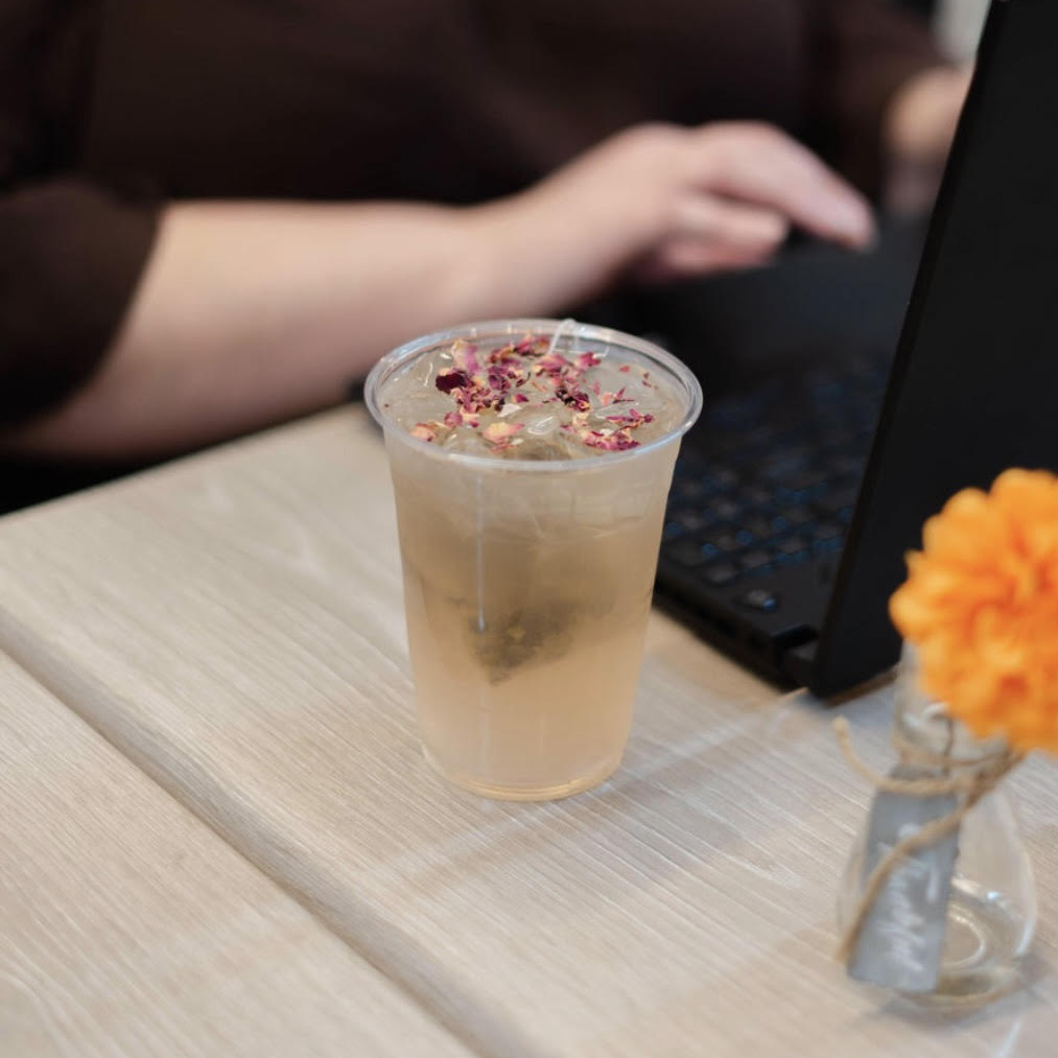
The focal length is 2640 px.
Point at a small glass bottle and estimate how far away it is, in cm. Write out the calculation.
Location: (978, 864)
Edges: (910, 651), (990, 996)
Size in the image = sqrt((990 - 910)^2 + (996 - 651)^2) = 354 px
Actual size: about 9.2 cm
Distance = focal length * actual size / size in the image = 2640 * 9.2 / 354 = 68.6 cm
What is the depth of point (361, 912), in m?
0.709
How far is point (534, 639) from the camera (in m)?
0.732
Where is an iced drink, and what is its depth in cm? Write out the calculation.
Location: (529, 541)
Edges: (522, 796), (535, 321)
Size in the image = sqrt((535 - 522)^2 + (796 - 321)^2) = 475 px
Actual size: about 13.2 cm
Distance = focal length * actual size / size in the image = 2640 * 13.2 / 475 = 73.4 cm
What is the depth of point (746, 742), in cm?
78.3
